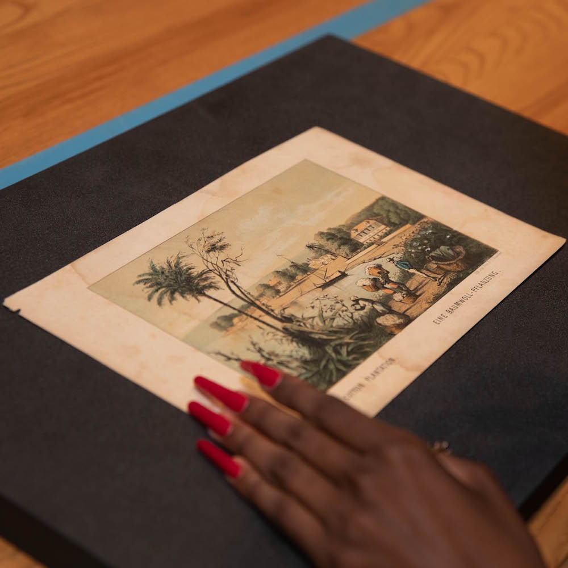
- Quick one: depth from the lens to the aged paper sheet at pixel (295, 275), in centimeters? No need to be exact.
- 58 centimeters.
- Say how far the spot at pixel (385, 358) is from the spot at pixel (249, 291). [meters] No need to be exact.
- 0.07 meters.
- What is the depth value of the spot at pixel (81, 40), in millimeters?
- 757 millimeters.
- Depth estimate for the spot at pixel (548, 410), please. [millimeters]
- 538 millimeters.
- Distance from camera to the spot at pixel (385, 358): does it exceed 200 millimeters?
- Yep.
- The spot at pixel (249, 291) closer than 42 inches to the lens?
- Yep.
